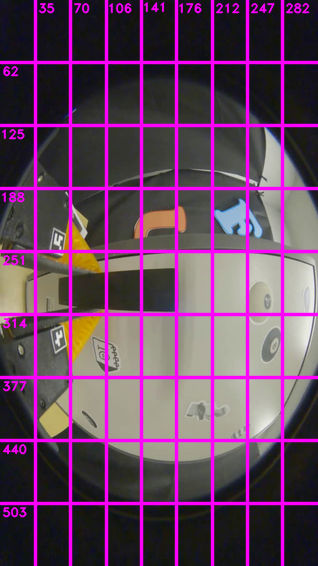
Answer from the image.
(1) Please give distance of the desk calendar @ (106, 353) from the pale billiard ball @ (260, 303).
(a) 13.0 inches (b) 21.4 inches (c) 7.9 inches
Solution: c
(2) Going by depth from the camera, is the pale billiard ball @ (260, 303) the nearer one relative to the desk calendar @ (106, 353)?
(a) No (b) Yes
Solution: b
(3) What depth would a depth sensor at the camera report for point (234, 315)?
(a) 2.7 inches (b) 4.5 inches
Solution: b
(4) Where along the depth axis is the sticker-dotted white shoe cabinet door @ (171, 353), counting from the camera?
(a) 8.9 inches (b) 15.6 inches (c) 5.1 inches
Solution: c
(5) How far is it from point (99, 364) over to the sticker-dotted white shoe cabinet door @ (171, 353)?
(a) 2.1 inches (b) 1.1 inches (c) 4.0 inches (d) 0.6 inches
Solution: c
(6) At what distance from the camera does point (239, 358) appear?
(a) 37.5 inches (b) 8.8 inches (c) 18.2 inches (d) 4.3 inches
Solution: d
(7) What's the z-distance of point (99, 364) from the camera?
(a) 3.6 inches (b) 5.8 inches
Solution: b
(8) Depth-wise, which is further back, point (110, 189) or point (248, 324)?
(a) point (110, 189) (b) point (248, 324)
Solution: a
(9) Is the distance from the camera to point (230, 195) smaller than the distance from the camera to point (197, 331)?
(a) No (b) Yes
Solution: a
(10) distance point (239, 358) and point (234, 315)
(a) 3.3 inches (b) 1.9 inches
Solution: b
